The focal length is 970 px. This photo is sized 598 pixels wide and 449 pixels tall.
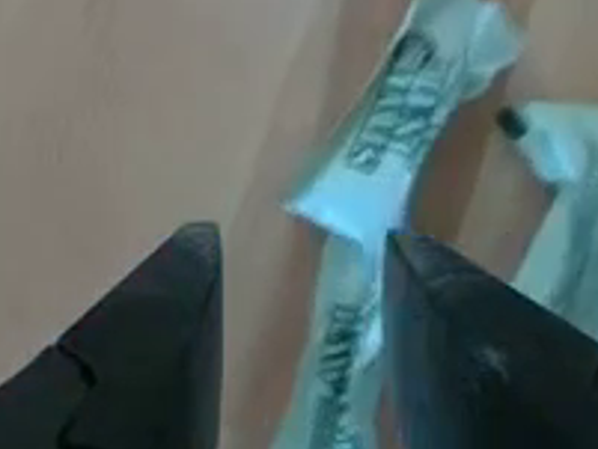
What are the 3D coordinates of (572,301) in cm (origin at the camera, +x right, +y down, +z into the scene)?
(5.2, 1.4, 19.2)

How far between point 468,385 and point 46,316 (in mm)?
114

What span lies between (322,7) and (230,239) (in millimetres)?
51

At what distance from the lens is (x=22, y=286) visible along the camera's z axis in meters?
0.176

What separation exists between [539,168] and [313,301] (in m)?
0.054

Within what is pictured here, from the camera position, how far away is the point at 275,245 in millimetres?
189

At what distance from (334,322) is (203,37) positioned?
0.061 metres

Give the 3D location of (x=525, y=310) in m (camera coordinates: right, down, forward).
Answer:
(0.019, 0.007, 0.086)

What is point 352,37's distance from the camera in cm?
19.5

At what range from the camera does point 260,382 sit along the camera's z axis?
0.614 ft

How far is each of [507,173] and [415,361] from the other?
0.115m

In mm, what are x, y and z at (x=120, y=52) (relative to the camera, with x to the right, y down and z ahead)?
(-35, -33, 182)

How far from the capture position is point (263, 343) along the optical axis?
0.615ft

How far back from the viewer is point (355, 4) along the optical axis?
195mm

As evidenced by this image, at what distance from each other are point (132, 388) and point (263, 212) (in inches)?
4.70

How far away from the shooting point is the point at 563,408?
0.070 meters

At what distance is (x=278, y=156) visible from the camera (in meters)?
0.190

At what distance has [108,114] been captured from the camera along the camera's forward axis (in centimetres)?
18.1
